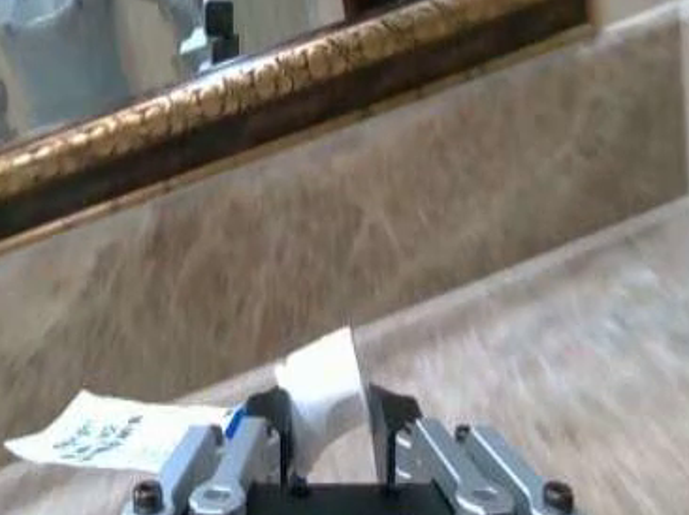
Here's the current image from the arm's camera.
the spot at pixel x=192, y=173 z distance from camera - 43.9 centimetres
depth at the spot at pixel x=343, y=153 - 45.9 centimetres
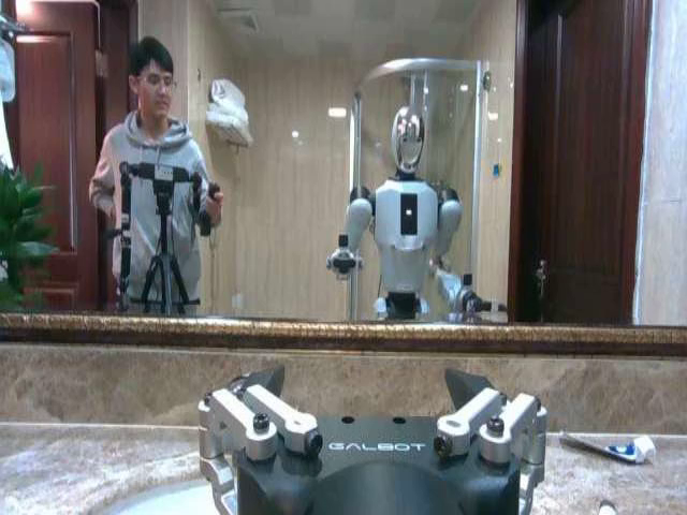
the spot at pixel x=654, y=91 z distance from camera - 60.6 centimetres
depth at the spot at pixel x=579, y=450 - 42.5 centimetres
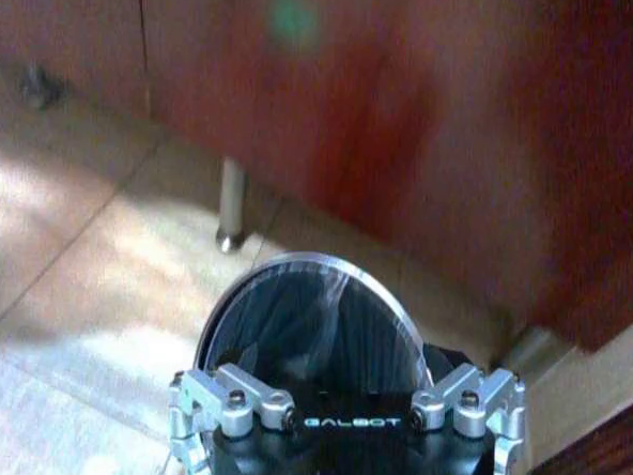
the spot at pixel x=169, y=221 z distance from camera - 70.7 centimetres
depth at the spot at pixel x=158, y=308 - 60.3 centimetres
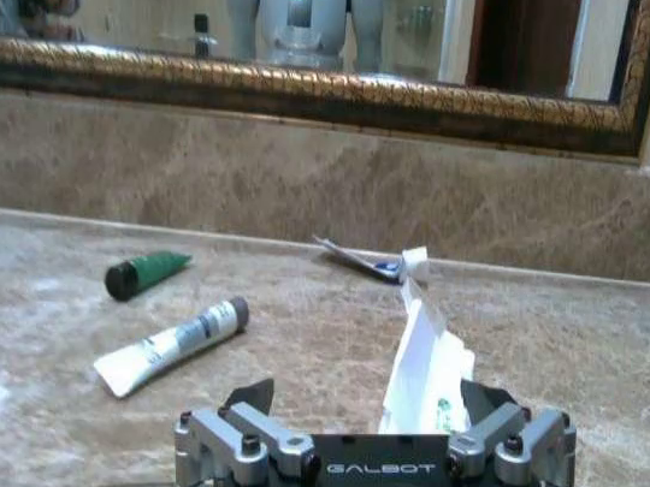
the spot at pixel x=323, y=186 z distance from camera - 54.5 centimetres
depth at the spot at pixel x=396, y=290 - 45.2 centimetres
